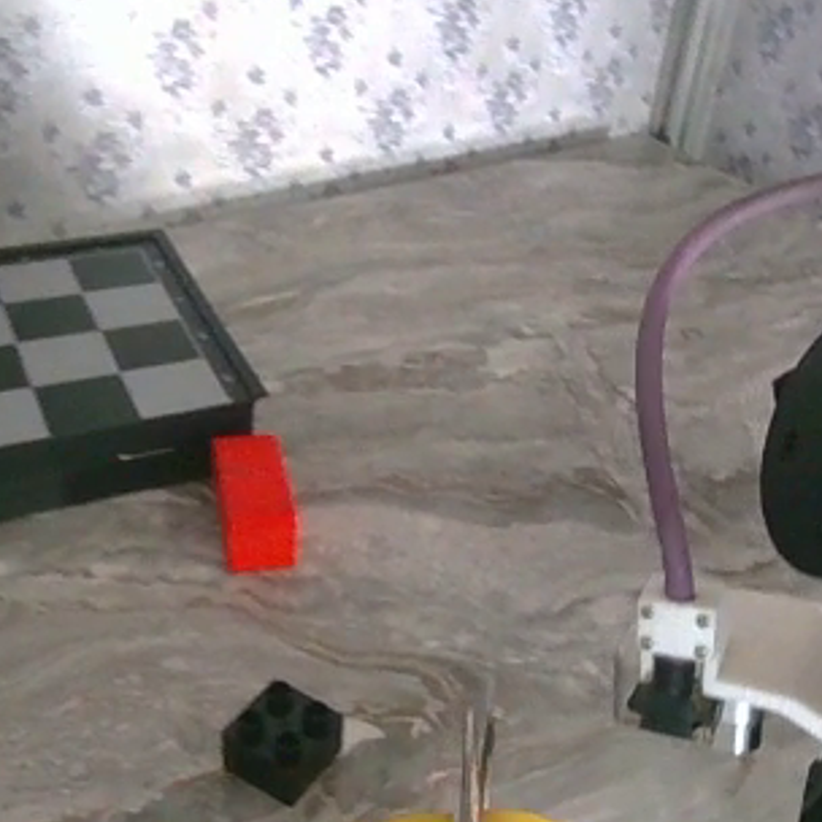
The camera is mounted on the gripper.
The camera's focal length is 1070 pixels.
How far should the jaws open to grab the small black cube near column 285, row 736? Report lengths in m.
about 0.036 m
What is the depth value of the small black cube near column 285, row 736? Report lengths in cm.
about 36.6 cm
